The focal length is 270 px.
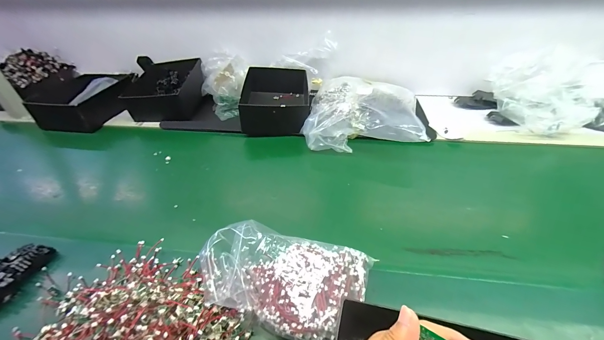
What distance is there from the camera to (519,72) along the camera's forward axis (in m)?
0.79

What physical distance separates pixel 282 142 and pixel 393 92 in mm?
362

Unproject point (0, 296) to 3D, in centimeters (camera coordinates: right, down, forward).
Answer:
(-44.5, 18.6, 39.2)

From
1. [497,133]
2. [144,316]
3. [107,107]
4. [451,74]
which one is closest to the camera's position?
[144,316]

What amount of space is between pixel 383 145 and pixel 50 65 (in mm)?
1250

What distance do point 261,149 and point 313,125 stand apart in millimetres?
182

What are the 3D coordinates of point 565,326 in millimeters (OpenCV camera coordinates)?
(346, 205, 350)

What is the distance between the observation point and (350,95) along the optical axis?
2.592 feet

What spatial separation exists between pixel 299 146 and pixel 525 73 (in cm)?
70.8

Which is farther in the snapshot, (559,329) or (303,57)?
(303,57)

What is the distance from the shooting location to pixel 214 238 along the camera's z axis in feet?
1.16

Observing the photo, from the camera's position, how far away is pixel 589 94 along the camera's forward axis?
73.5 cm

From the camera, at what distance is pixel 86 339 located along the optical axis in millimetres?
295

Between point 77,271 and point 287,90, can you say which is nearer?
point 77,271

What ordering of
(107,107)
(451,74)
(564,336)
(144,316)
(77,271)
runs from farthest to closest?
1. (451,74)
2. (107,107)
3. (77,271)
4. (564,336)
5. (144,316)

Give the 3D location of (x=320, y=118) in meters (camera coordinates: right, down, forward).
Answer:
(0.045, -0.128, 0.657)

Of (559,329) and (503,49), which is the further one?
(503,49)

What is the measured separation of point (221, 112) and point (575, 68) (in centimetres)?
103.9

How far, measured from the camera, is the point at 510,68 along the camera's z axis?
2.610 ft

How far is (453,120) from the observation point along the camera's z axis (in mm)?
790

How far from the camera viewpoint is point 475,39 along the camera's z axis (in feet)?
2.85

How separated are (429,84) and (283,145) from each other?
586 mm

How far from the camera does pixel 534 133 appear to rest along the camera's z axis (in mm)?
718
